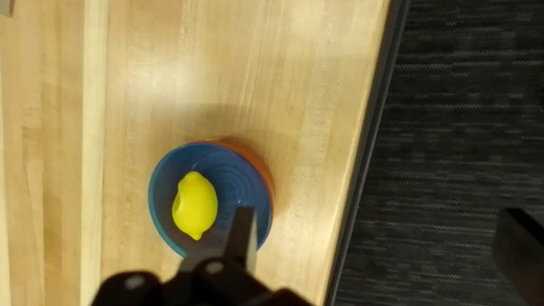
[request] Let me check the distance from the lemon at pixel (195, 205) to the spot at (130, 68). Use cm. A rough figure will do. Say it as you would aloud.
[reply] sixteen centimetres
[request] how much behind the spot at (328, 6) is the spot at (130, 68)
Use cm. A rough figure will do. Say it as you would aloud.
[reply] seven centimetres
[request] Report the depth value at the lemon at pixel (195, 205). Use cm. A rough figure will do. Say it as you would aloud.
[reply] thirty-nine centimetres
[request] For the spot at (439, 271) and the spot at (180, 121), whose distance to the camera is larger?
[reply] the spot at (439, 271)
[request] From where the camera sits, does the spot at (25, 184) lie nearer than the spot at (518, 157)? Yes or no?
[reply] yes
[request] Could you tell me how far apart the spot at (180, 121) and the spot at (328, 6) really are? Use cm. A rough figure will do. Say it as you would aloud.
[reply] eighteen centimetres
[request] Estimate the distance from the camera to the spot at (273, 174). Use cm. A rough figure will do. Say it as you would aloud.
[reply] forty-two centimetres
